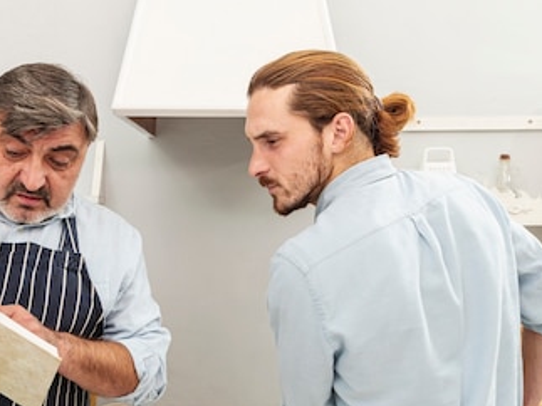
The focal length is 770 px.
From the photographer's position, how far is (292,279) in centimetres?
125

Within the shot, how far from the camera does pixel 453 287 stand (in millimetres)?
1281

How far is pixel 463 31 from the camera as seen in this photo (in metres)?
2.33

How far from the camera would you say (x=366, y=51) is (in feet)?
7.60

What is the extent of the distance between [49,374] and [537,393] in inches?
40.3

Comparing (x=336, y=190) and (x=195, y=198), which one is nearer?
(x=336, y=190)

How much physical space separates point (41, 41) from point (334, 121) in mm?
1240

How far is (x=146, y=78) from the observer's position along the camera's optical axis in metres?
1.82

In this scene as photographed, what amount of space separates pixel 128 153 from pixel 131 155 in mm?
11

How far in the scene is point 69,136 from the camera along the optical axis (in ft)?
4.60

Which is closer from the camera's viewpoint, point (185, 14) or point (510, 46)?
point (185, 14)

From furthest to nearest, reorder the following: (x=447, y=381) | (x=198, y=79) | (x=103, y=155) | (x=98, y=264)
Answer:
(x=103, y=155) → (x=198, y=79) → (x=98, y=264) → (x=447, y=381)

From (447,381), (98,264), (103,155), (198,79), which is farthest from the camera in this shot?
(103,155)

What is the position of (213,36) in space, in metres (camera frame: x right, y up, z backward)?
(-0.14, 0.40, -1.88)

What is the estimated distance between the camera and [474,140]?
2.31 metres

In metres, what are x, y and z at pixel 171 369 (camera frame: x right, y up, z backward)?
(-0.29, -0.49, -2.25)

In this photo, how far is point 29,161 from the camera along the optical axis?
1.39m

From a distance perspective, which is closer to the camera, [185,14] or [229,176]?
[185,14]

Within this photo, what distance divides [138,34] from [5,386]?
970mm

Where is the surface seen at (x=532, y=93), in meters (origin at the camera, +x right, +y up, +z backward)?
(0.75, 0.31, -2.34)

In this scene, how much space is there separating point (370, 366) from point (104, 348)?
49 cm

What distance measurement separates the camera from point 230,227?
228 centimetres

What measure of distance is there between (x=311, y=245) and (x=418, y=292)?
18 centimetres
